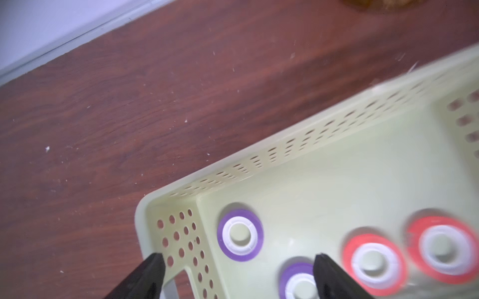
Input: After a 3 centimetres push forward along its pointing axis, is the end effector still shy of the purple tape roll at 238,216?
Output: Yes
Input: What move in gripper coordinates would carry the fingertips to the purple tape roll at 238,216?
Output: 0.2 centimetres left, 5.0 centimetres down, 8.2 centimetres forward
